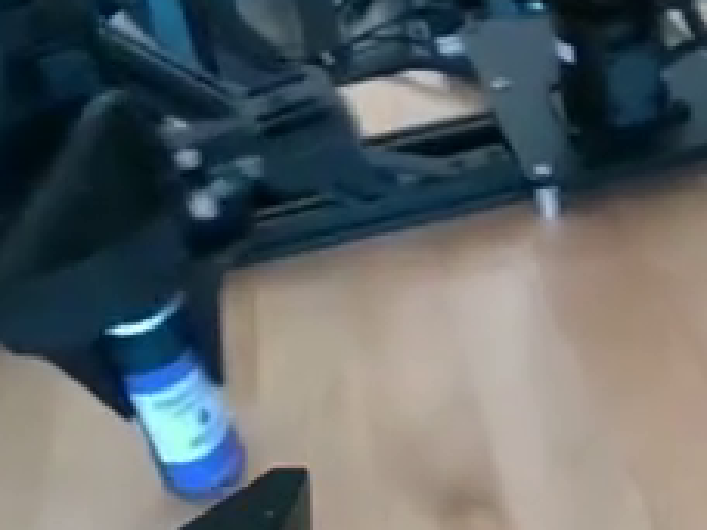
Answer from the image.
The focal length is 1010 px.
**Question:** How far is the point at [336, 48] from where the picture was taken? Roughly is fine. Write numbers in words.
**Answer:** two hundred fifty-nine centimetres

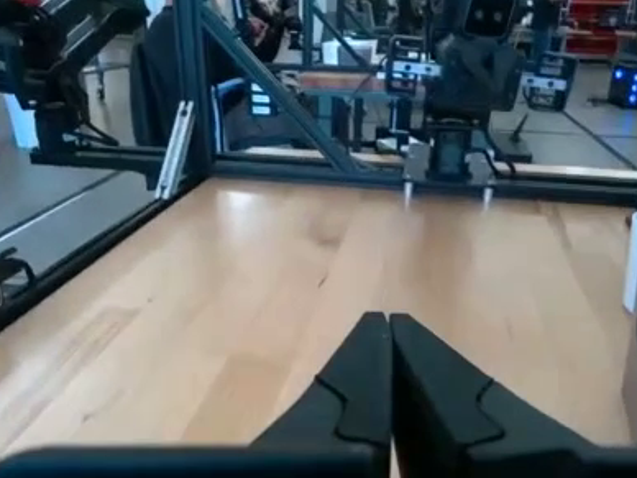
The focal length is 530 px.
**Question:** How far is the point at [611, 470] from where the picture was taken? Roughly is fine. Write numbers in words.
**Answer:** three centimetres

